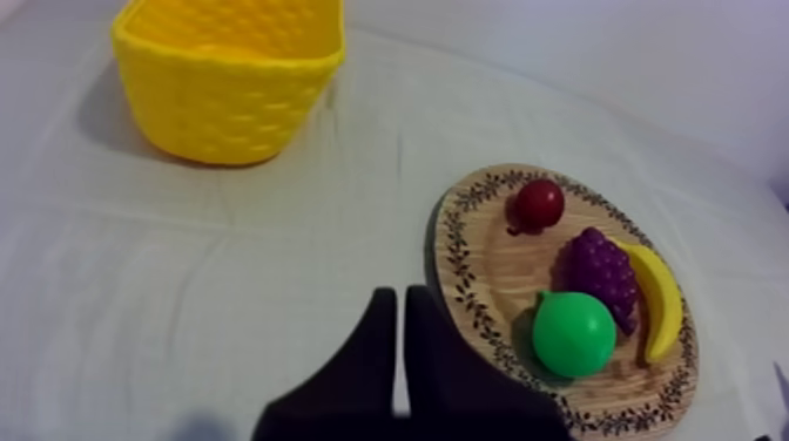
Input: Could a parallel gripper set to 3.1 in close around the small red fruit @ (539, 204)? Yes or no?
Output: yes
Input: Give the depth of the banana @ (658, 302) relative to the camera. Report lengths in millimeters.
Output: 414
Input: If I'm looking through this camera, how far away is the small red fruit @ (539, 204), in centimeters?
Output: 42.9
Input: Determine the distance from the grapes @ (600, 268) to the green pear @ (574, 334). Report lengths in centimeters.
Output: 9.2
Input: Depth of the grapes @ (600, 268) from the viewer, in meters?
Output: 0.373
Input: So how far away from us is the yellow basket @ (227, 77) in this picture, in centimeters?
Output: 29.4
